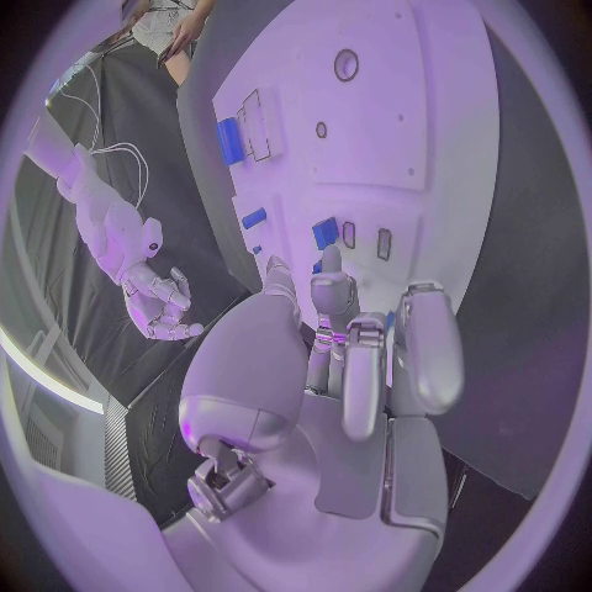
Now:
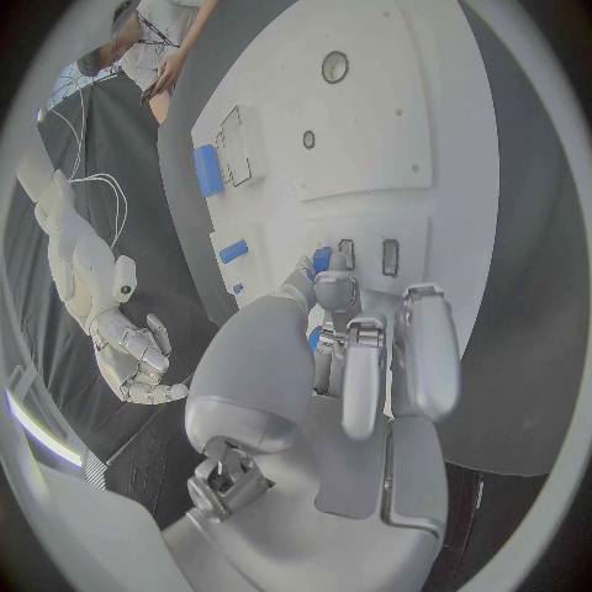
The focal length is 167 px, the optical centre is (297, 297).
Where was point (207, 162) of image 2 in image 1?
[230, 135]
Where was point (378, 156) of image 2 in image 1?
[378, 155]
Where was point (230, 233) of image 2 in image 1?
[250, 200]
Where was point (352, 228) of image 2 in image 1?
[354, 214]
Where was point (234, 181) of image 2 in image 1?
[255, 156]
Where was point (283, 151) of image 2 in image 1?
[298, 135]
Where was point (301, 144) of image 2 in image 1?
[314, 133]
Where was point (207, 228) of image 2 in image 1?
[230, 192]
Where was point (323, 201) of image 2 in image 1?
[332, 185]
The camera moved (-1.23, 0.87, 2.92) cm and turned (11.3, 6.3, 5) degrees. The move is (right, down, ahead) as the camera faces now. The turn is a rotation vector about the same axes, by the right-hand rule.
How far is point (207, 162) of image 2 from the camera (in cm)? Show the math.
In image 1: (230, 135)
Lens distortion: too large to triangulate
Depth ≈ 19.1 cm
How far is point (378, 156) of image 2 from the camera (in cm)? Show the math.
In image 1: (378, 155)
Lens distortion: too large to triangulate
Depth ≈ 8.9 cm
